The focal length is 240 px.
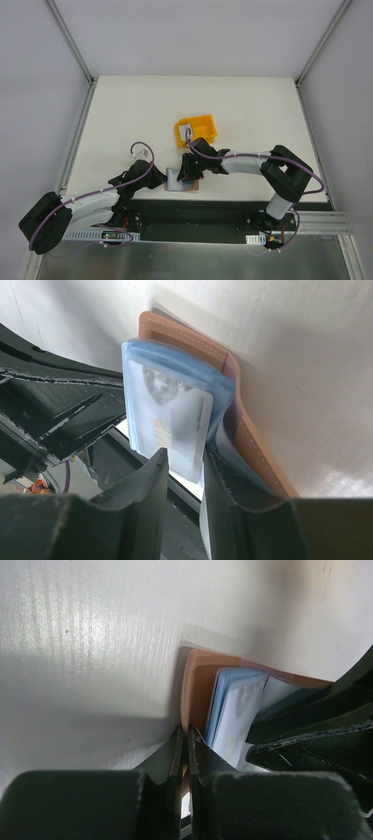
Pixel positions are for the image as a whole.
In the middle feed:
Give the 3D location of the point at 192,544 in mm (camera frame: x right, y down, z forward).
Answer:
(7, 132, 252)

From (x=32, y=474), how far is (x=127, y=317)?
0.396 ft

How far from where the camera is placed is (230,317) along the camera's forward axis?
116mm

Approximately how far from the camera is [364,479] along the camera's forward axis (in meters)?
0.108

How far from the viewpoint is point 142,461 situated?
0.858 ft

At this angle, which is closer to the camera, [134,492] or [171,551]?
[134,492]

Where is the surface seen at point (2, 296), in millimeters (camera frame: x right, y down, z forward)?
(-224, -150, 296)

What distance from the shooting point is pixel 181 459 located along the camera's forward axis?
0.161m

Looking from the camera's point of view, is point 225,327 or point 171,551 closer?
point 225,327

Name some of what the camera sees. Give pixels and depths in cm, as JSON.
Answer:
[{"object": "pale credit card", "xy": [169, 417], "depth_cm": 14.5}]

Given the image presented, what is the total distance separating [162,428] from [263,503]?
9.5cm

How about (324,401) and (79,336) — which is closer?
(324,401)

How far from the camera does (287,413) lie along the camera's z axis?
11.9cm

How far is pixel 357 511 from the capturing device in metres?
0.032

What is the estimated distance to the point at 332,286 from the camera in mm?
86

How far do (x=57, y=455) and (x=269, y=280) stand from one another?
159 mm

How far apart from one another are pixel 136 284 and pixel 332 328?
11.1cm

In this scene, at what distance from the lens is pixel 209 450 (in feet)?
0.440
